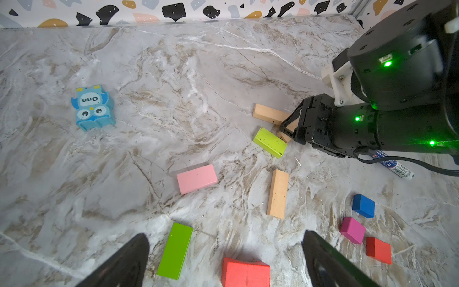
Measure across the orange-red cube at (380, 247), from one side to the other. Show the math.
Actual size ~ 3.2 cm
Opposite edges: (375, 259), (383, 241)
Size in pixels = sqrt((383 - 375)**2 + (259 - 241)**2) = 20 px
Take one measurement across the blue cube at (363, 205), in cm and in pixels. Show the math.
Actual size ~ 3.3 cm
Opposite edges: (359, 214), (368, 198)
Size in pixels = sqrt((368 - 359)**2 + (214 - 198)**2) = 18 px
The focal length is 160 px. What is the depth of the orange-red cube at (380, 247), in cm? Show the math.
Depth = focal length * actual size / size in pixels = 160 * 3.2 / 20 = 25.6 cm
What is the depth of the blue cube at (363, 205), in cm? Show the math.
Depth = focal length * actual size / size in pixels = 160 * 3.3 / 18 = 29.3 cm
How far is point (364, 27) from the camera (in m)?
0.615
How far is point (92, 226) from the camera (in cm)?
22.5
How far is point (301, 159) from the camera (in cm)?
32.3
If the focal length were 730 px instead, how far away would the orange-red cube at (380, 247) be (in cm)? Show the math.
Depth = focal length * actual size / size in pixels = 730 * 3.2 / 20 = 116.8 cm
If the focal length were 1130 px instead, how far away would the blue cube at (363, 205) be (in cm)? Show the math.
Depth = focal length * actual size / size in pixels = 1130 * 3.3 / 18 = 207.2 cm
